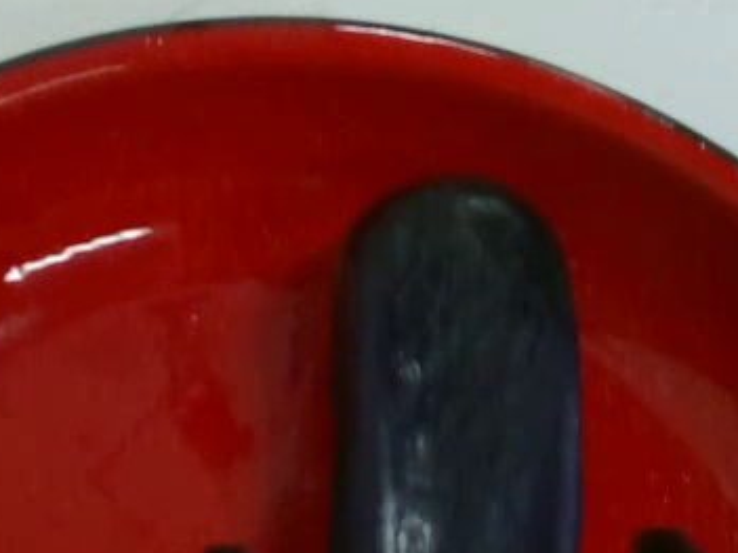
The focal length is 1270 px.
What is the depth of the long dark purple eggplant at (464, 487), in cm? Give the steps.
Real size ≈ 3.6 cm
Edge pixels: (332, 486), (580, 489)
Apparent size = √((580 - 332)² + (489 - 486)²) = 248 px
Distance = focal length × real size / apparent size = 1270 × 3.6 / 248 = 18.4 cm
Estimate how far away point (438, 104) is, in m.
0.21
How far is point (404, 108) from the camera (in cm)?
21.4
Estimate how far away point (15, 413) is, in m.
0.22
